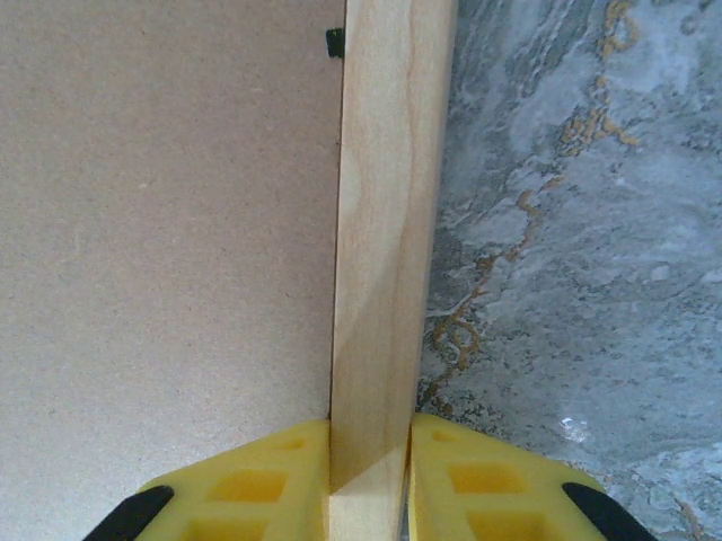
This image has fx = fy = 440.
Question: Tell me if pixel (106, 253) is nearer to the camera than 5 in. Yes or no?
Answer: Yes.

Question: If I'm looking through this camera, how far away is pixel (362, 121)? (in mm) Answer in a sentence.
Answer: From the viewpoint of this photo, pixel (362, 121) is 75 mm away.

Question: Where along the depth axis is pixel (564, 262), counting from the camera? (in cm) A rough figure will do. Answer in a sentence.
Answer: Pixel (564, 262) is at a depth of 8 cm.

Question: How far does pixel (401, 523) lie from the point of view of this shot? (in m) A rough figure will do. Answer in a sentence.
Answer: Pixel (401, 523) lies at roughly 0.09 m from the camera.

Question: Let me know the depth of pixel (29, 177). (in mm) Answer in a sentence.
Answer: Measured from the camera, pixel (29, 177) is 105 mm away.

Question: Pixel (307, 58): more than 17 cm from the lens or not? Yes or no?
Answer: No.

